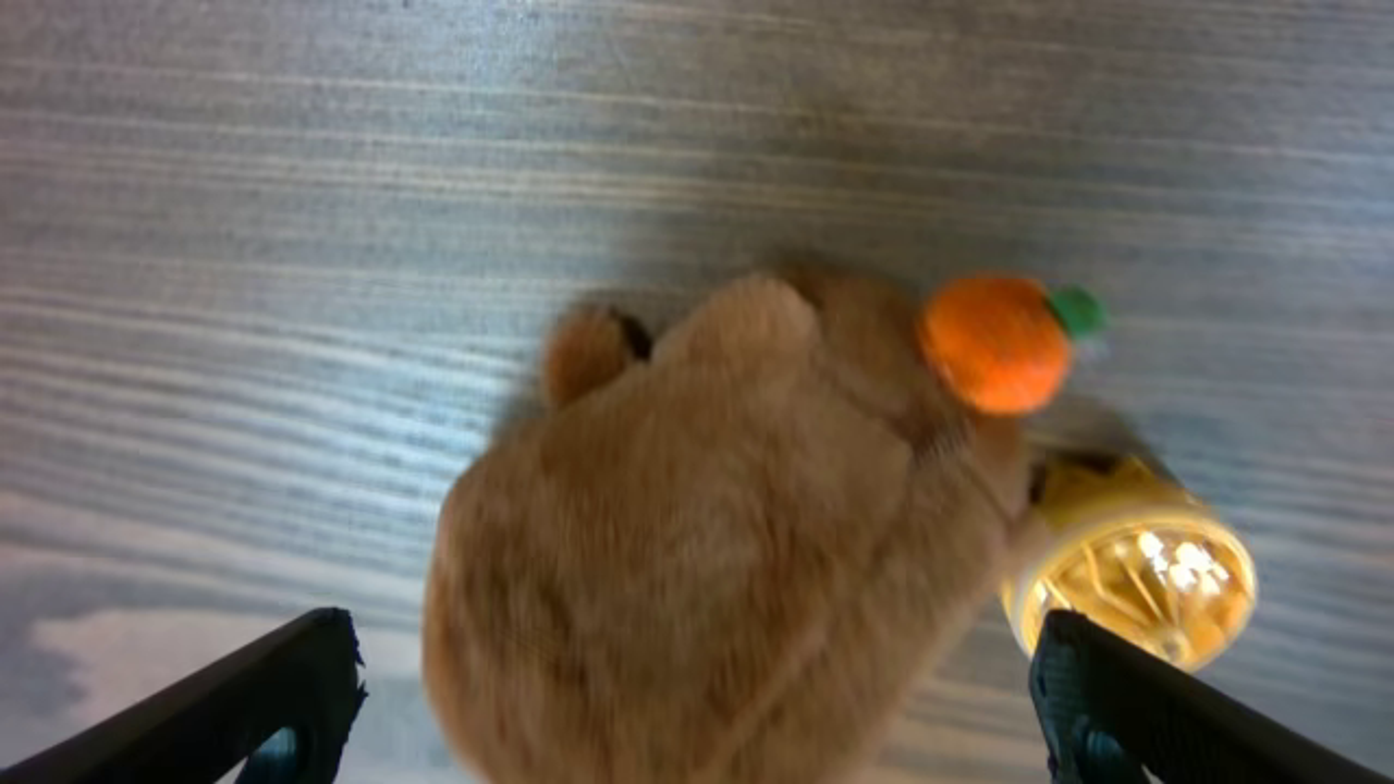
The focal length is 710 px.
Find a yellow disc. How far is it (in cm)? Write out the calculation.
Location: (1144, 565)
Edges: (1045, 552), (1254, 573)
Size in pixels = √((1254 - 1045)² + (573 - 552)²) = 210 px
Real size ≈ 4.4 cm
Depth = focal length × real size / size in pixels = 710 × 4.4 / 210 = 14.9 cm
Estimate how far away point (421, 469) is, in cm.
17.4
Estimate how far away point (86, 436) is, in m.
0.174
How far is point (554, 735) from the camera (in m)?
0.098
